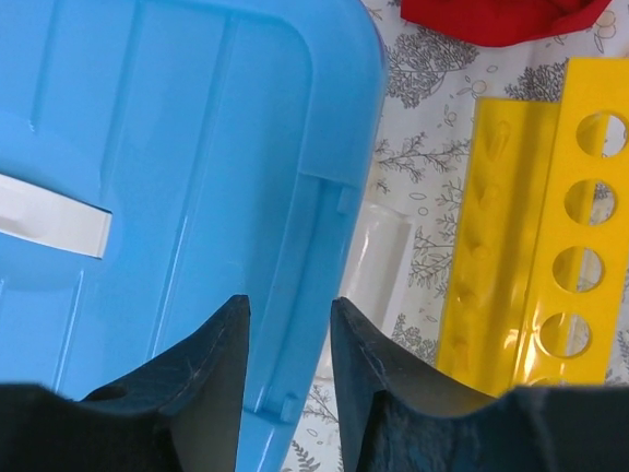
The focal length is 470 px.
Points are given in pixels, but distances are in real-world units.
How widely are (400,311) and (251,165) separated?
0.202 metres

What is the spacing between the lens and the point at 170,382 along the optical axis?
78mm

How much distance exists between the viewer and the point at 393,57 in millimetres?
343

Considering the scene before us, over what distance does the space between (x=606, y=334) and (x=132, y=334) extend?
21.2 cm

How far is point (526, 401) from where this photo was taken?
0.110ft

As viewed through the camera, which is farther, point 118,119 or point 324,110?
point 118,119

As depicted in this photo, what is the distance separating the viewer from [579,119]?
0.227 meters

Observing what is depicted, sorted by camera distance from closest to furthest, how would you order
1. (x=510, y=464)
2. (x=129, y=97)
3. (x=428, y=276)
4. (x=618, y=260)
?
(x=510, y=464) < (x=129, y=97) < (x=618, y=260) < (x=428, y=276)

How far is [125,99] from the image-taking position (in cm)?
18.8

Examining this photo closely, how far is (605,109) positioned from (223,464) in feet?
0.744

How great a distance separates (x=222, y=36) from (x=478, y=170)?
0.662ft

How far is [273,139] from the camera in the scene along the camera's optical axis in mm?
172

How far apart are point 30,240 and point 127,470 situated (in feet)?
0.610

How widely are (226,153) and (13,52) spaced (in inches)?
4.42

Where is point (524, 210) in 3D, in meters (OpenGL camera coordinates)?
(0.132, 0.016, -0.304)

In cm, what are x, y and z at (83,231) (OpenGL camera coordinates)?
(-9.8, 0.2, -19.5)

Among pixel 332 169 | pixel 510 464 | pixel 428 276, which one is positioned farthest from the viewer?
pixel 428 276

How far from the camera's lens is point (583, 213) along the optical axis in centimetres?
23.1

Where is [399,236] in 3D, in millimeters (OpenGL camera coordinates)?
(59, -1, -338)

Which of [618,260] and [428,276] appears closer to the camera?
[618,260]

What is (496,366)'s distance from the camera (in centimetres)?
30.6

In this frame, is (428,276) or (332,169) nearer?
(332,169)

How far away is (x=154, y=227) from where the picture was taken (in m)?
0.186
